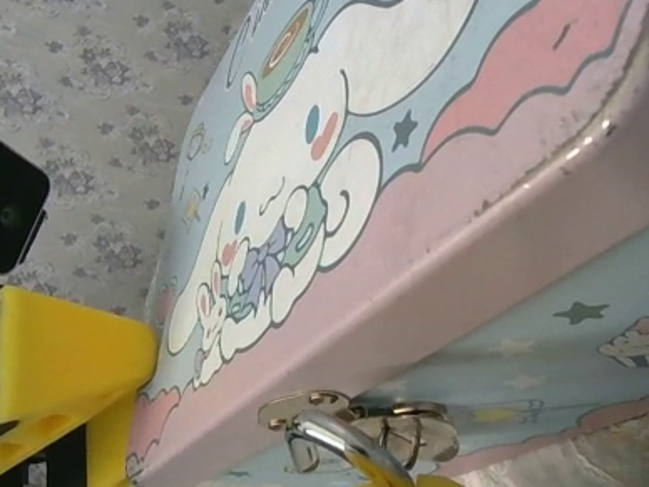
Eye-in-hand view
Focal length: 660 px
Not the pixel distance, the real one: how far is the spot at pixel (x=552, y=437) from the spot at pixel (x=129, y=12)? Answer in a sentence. That's roughly 65.5 cm.
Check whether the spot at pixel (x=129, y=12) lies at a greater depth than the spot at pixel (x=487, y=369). yes
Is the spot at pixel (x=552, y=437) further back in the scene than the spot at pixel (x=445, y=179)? yes
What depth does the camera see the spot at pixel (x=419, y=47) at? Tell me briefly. Roughly 8.6 cm from the viewpoint.
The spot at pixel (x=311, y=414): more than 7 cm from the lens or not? yes
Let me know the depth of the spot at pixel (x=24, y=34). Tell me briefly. 64.5 cm from the camera.
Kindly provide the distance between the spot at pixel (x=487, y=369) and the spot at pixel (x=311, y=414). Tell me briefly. About 2.7 cm apart.
